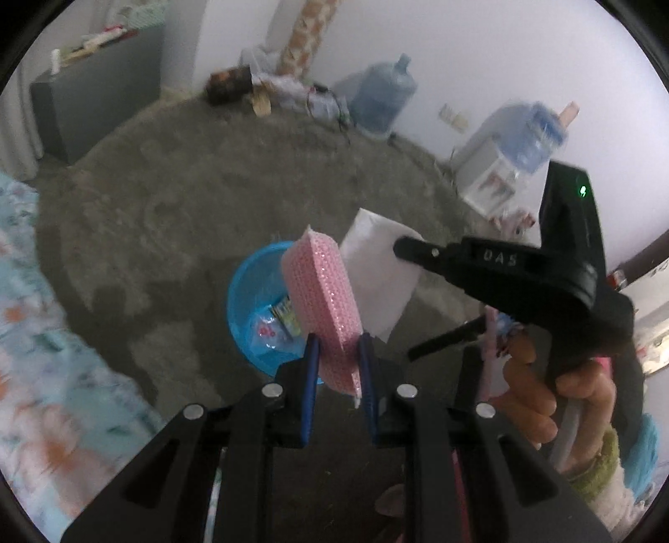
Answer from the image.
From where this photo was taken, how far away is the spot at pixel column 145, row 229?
approximately 56.9cm
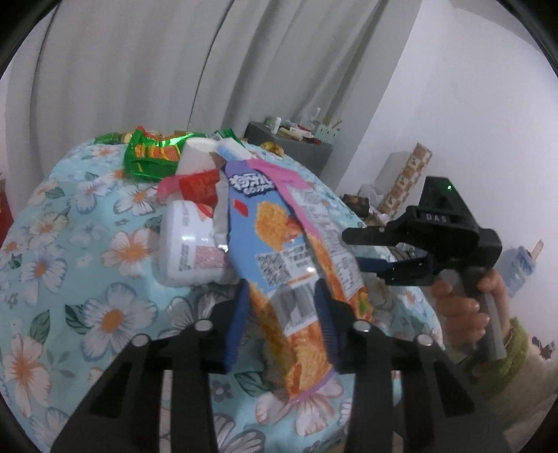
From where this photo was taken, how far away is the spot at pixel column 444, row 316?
approximately 14.4cm
